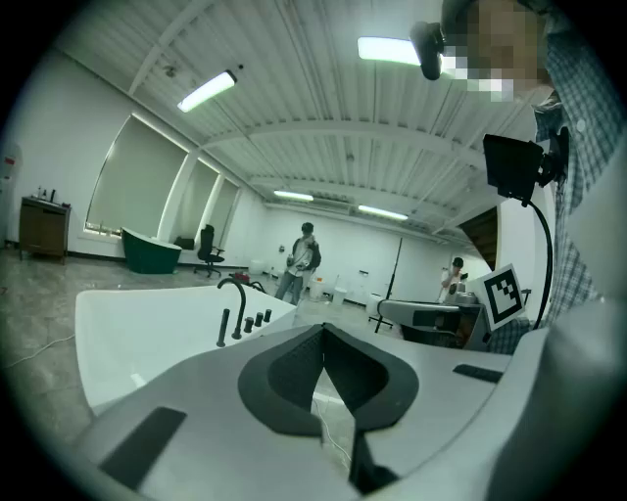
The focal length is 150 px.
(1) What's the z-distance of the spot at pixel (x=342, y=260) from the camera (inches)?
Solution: I'd say 182.9 inches.
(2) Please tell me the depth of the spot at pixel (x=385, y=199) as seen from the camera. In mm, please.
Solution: Estimated at 3025 millimetres.
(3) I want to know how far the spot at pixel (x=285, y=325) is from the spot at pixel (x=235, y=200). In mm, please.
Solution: approx 4272 millimetres
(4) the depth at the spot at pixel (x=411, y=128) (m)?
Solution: Estimated at 1.328 metres.
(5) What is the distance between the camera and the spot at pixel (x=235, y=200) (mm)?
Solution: About 4087 millimetres.
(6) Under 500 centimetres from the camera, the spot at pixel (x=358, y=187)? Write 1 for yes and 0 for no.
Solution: 1
